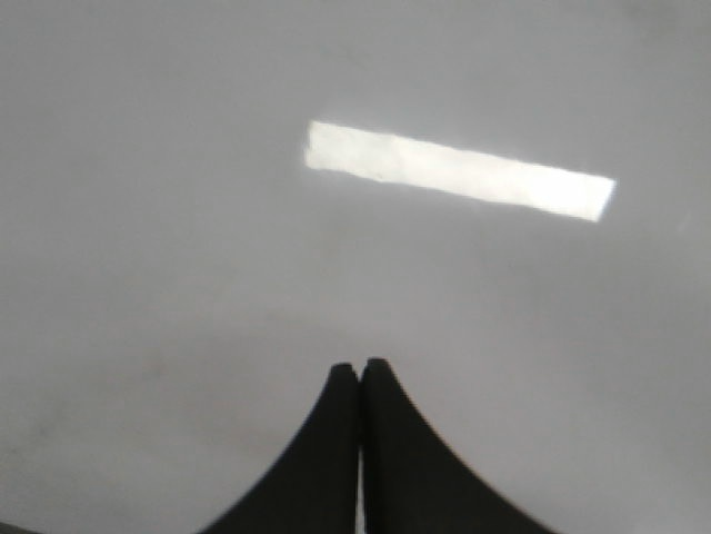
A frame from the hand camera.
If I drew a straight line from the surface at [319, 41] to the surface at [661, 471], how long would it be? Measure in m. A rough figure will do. 0.21 m or so.
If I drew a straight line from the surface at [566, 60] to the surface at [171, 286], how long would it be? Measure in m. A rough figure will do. 0.19 m or so.
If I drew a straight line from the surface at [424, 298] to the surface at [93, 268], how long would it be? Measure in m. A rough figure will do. 0.13 m or so.
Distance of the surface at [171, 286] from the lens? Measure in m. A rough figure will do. It's 0.21 m away.
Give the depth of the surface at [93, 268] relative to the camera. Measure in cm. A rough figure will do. About 21 cm from the camera.
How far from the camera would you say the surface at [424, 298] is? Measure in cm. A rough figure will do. That's 21 cm.
